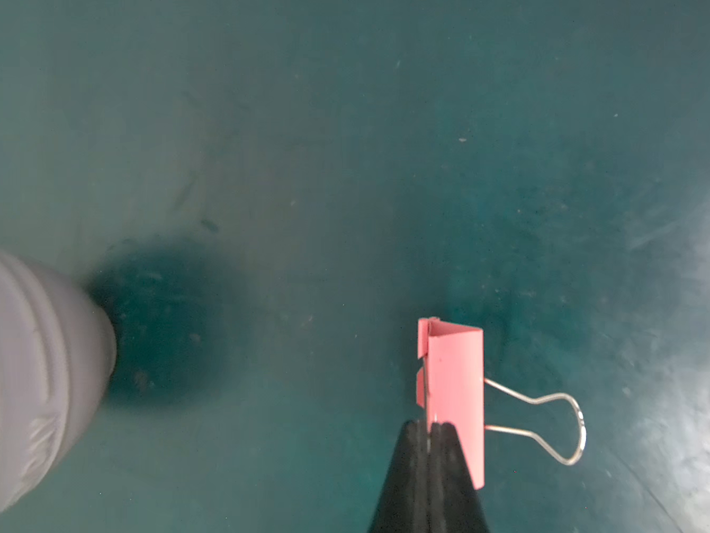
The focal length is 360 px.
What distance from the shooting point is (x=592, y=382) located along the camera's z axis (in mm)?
128

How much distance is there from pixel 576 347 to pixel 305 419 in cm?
12.7

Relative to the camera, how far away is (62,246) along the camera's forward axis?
0.24 m

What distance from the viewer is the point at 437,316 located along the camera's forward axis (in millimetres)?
151

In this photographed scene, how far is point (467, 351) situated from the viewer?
0.363 feet

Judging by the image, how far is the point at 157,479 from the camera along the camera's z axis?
22.4cm

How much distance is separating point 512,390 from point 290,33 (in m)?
0.18

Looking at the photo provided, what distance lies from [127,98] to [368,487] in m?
0.23

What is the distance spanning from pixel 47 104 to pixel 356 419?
248mm

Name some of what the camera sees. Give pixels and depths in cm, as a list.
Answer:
- pink clip (455, 389): 10.7 cm

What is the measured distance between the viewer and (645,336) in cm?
11.9

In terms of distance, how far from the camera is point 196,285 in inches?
8.04

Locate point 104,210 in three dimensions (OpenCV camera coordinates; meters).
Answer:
(-0.138, -0.031, 0.227)

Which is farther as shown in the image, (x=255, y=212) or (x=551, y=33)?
(x=255, y=212)

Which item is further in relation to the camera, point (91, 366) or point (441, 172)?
point (91, 366)

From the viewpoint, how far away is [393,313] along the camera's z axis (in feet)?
0.52

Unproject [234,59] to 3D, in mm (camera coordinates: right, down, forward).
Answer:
(-58, -97, 186)

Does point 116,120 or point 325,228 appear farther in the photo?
point 116,120
